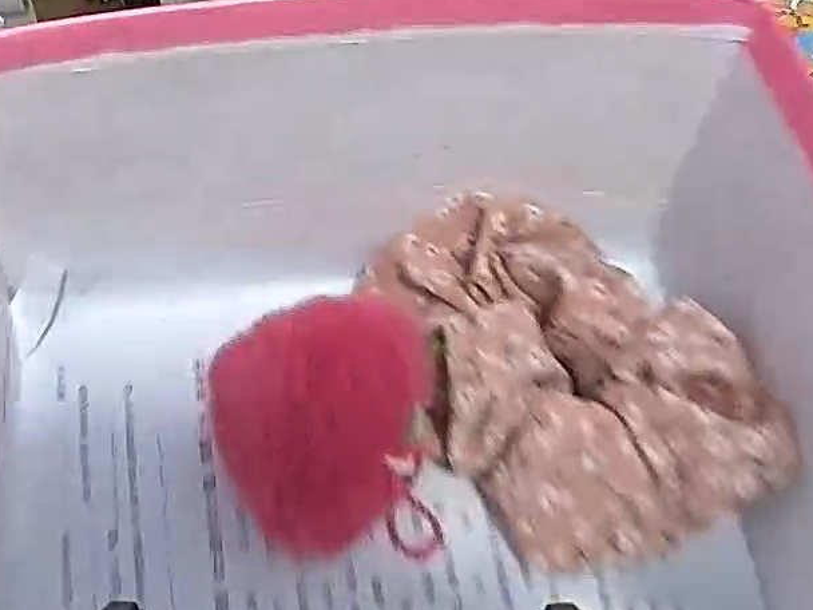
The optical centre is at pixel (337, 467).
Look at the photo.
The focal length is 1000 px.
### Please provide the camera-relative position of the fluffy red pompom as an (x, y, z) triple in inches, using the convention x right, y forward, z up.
(-0.1, 9.1, 0.0)

